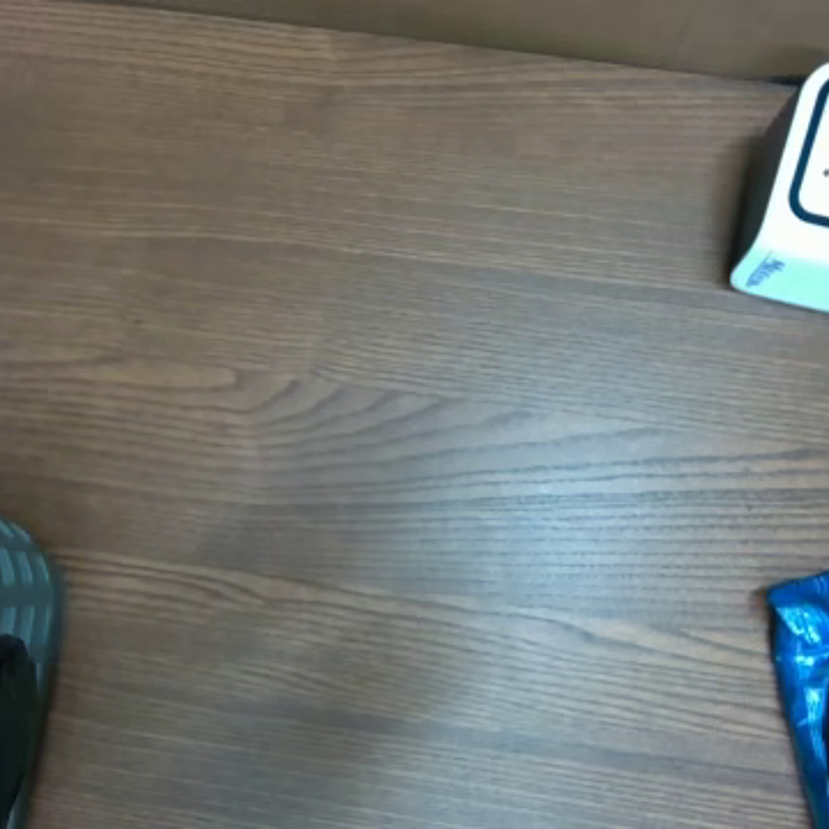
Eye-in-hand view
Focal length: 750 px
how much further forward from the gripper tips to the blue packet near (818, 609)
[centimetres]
27.1 cm in the pointing direction.

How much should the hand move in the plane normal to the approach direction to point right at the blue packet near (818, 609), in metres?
Move the gripper 0.232 m to the right and 0.220 m down.

